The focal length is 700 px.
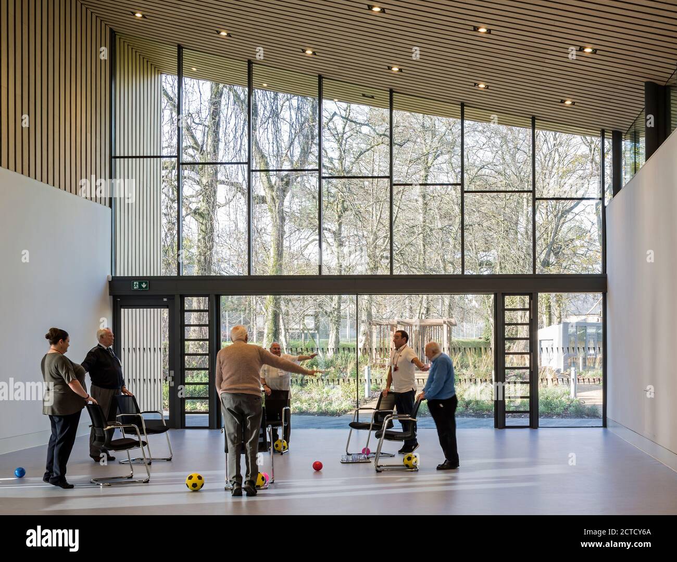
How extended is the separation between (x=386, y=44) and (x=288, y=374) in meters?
5.13

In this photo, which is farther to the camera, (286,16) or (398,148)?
(398,148)

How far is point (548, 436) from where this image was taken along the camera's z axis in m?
10.5

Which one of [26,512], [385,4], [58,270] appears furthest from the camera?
[58,270]

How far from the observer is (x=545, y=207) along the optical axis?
11.7 metres

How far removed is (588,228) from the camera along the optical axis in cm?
1167

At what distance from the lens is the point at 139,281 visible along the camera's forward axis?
11781 mm

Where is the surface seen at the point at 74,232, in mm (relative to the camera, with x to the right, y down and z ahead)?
(-4039, -744, 10742)

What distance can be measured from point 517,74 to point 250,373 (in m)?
6.23

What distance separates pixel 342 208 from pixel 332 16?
3.29 m

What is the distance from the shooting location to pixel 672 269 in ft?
25.7

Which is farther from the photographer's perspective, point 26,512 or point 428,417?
point 428,417

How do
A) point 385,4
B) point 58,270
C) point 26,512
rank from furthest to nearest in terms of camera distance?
point 58,270, point 385,4, point 26,512

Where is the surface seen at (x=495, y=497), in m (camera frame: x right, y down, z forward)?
(1.41, 1.95, 6.33)

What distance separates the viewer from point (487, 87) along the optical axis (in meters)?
10.9

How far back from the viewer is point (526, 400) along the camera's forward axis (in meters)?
11.5

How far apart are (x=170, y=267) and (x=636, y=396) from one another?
24.6 feet

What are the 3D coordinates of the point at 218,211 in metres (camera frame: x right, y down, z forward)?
(-2.03, -1.17, 11.88)

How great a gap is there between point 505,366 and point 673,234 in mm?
4278

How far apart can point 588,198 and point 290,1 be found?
19.1ft

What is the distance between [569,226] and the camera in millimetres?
11703

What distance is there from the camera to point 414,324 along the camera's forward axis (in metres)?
11.6

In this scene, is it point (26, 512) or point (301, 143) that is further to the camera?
point (301, 143)
